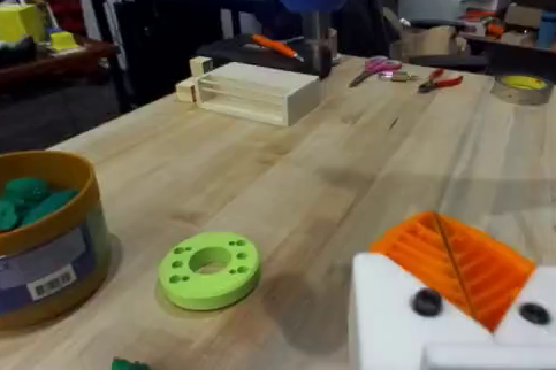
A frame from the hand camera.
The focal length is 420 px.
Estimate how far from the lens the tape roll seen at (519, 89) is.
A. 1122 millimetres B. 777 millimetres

B

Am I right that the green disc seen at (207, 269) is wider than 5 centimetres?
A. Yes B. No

A

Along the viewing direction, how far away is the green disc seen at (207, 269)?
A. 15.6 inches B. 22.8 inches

A

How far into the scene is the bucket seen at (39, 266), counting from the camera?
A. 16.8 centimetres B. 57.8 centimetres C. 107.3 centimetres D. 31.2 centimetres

D

